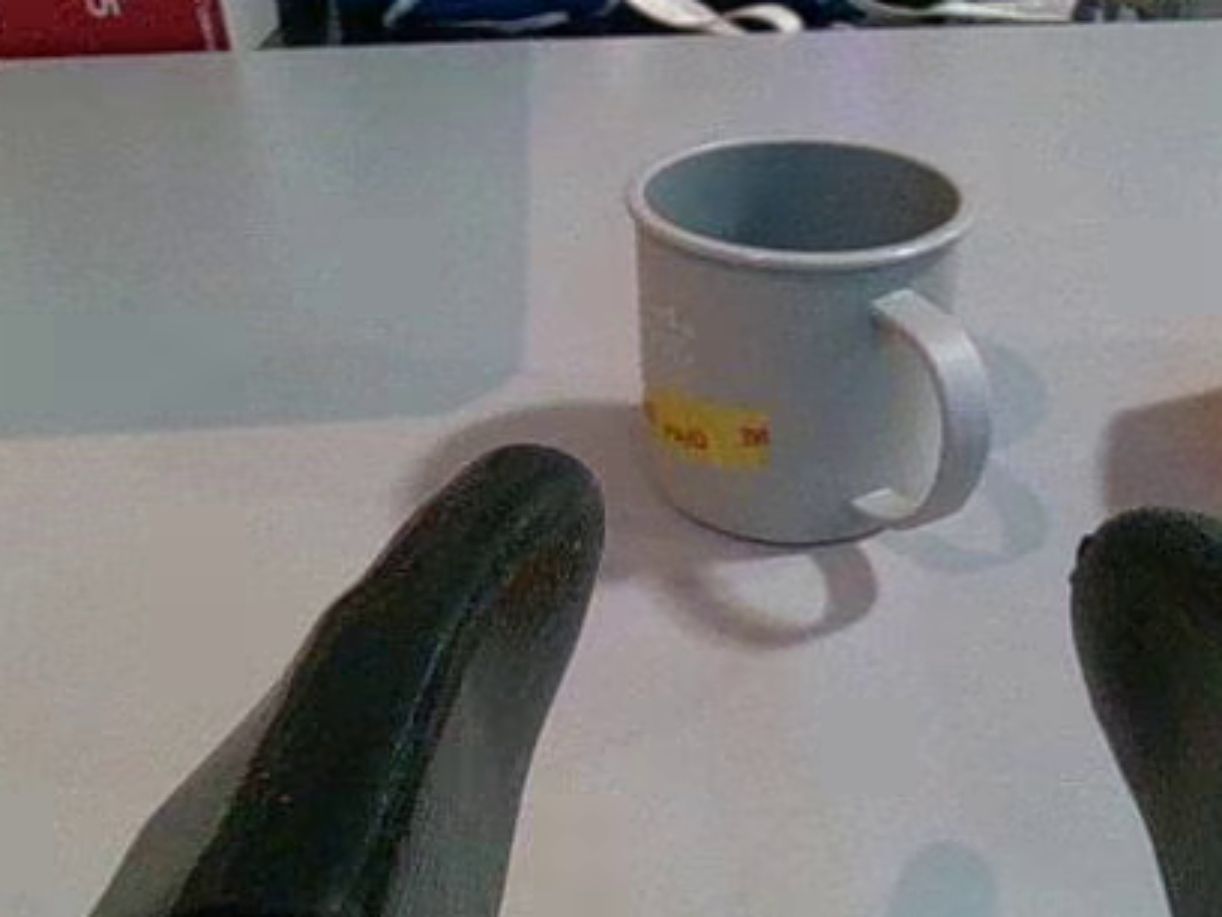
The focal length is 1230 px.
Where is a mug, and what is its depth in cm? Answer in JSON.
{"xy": [867, 427], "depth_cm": 27.9}
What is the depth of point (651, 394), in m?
0.300
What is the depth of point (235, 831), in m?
0.060
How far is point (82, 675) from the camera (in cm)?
26.6
